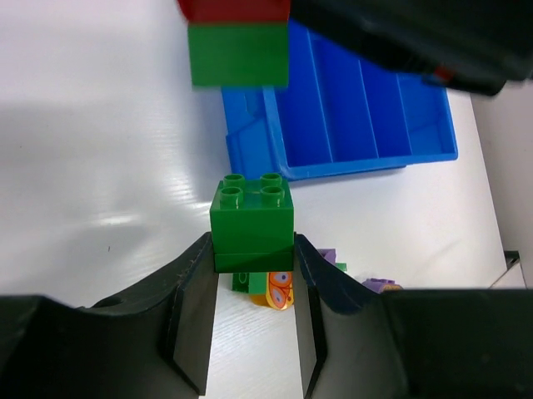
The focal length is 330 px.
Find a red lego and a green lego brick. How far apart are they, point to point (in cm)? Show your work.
Red lego: at (195, 12), depth ≈ 9.9 cm
Green lego brick: at (236, 54), depth ≈ 10.5 cm
Offset across the image ≈ 1.6 cm
Depth offset = 10.5 - 9.9 = 0.6 cm
Total distance = sqrt(offset across the image^2 + depth offset^2) = sqrt(1.6^2 + 0.6^2) = 1.7 cm
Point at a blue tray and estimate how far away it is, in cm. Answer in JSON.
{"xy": [346, 115], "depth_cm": 41.3}
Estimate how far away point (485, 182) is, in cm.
73.9
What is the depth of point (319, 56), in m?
0.434
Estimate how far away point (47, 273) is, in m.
0.231
